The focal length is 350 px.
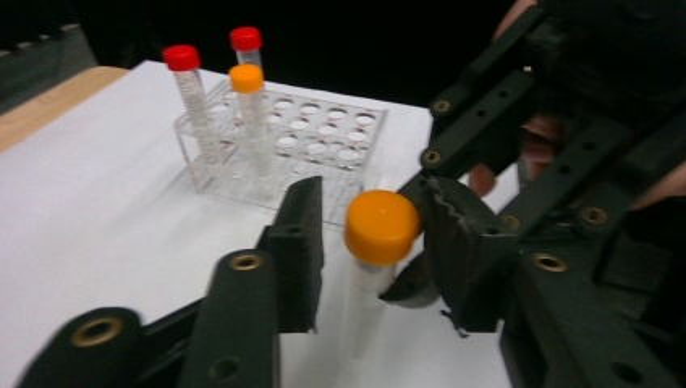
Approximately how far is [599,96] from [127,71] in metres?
0.587

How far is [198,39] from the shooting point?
1170mm

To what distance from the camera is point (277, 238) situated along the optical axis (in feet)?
0.244

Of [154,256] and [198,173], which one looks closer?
[154,256]

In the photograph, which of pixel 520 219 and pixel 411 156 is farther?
pixel 411 156

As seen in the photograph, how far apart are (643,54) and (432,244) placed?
0.282 ft

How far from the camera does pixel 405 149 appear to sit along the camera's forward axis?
373 millimetres

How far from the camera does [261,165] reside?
28.1cm

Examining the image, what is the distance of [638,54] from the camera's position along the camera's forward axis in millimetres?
107

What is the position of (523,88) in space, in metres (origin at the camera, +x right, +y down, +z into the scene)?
(0.067, -0.040, 0.129)

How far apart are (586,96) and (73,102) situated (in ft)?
1.811

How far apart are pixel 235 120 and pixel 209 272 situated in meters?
0.121

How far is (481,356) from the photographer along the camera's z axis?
0.734 ft

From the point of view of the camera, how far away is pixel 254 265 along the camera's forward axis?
70 mm

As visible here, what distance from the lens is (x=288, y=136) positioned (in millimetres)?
271

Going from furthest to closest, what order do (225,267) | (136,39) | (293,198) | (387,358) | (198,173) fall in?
(136,39) → (198,173) → (387,358) → (293,198) → (225,267)

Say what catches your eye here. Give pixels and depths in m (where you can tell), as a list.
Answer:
- orange cap (382, 225): 0.098 m
- clear rack (324, 138)

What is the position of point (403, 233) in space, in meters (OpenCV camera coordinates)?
(0.017, 0.011, 0.097)
